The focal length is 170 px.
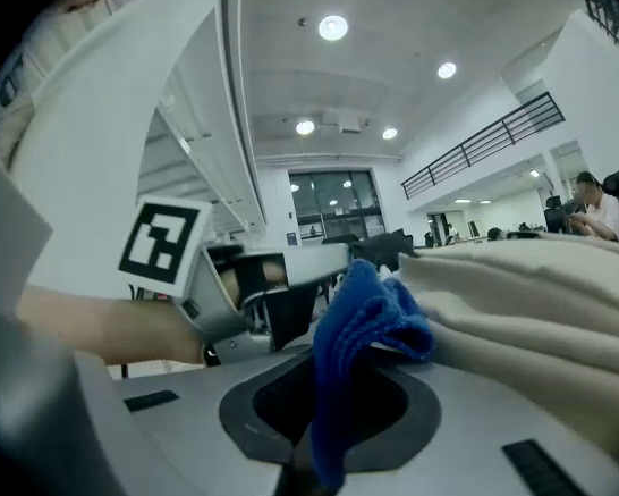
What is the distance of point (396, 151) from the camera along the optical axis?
614.8cm

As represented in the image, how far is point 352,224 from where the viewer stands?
6.125 m

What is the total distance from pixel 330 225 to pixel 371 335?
6062mm

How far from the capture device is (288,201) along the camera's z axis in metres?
5.700

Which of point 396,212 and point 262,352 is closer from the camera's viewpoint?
point 262,352

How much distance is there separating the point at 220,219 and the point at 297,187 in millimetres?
4875

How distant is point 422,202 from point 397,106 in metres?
3.509

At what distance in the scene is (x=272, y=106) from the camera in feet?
14.152

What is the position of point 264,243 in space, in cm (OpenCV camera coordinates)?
(-143.7, -15.0, 546.3)

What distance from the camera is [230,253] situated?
0.401 feet

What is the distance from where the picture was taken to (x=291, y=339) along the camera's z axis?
162mm

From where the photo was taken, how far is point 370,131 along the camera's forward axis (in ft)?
17.423

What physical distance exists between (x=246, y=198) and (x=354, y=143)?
499.6cm

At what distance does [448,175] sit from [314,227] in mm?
4858

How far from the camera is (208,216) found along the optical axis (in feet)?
0.355

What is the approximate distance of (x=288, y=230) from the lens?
219.33 inches

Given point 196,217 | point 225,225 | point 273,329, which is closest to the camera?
point 196,217

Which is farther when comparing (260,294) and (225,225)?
(225,225)

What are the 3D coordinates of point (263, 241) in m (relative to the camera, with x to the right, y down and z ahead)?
(-1.475, -0.223, 5.469)

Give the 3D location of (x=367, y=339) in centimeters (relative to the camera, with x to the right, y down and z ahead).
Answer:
(2.9, 4.7, 7.6)

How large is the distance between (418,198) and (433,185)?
802 millimetres

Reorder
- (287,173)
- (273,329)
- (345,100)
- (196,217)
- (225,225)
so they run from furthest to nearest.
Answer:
(287,173)
(345,100)
(225,225)
(273,329)
(196,217)

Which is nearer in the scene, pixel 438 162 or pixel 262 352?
pixel 262 352
